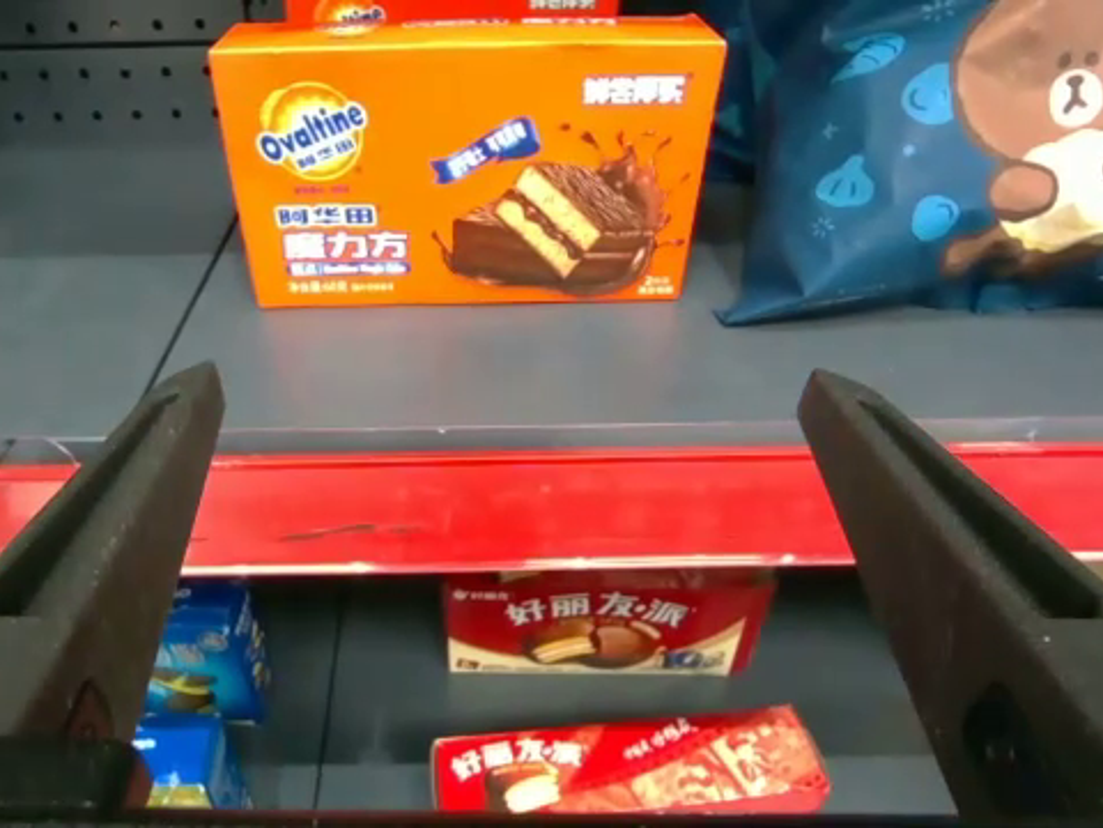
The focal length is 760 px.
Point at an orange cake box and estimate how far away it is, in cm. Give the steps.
Location: (469, 152)
Edges: (230, 166), (703, 158)
Size in the image = sqrt((703 - 230)^2 + (166 - 158)^2) = 473 px
True size ≈ 17.5 cm
Distance = focal length * true size / size in the image = 760 * 17.5 / 473 = 28.1 cm
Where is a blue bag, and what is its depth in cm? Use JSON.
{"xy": [980, 139], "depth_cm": 25.5}
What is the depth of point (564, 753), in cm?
47.7
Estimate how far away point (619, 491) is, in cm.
24.7
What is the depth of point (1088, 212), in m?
0.256
